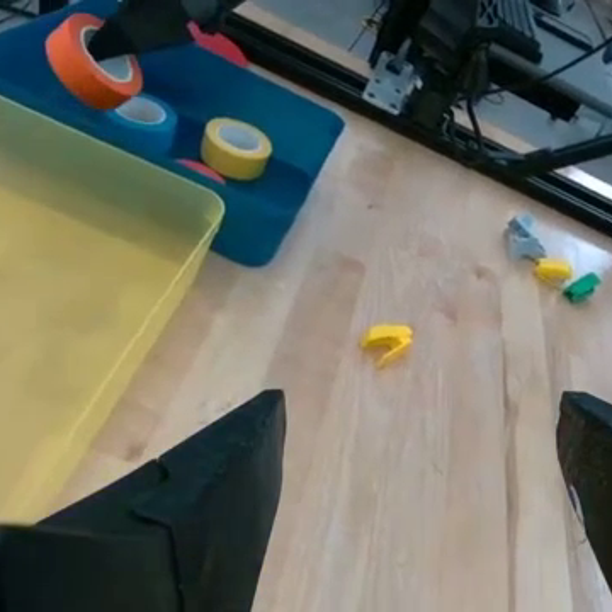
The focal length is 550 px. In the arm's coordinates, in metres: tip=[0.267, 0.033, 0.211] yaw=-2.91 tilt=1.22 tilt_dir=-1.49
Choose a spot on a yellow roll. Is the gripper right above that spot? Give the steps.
Yellow roll: pixel (237, 148)
Where the gripper would land: below the picture
Offset right in the picture ≈ -0.065 m
Offset up in the picture ≈ 0.394 m
Picture right, in the arm's axes = (cos(yaw), sin(yaw)) = (cos(-2.91), sin(-2.91)) = (-0.973, -0.230)
Picture up, in the arm's axes = (-sin(yaw), cos(yaw)) = (0.230, -0.973)
Move = offset right × picture right + offset up × picture up = -0.065 × (-0.973, -0.230) + 0.394 × (0.230, -0.973) = (0.154, -0.368) m
Target = tip + move = (0.267, 0.033) + (0.154, -0.368) = (0.421, -0.335) m
Length of the move = √(0.154² + (-0.368)²) = 0.399 m
Lined up (within 0.02 m)? 0.399 ≥ 0.02, so no
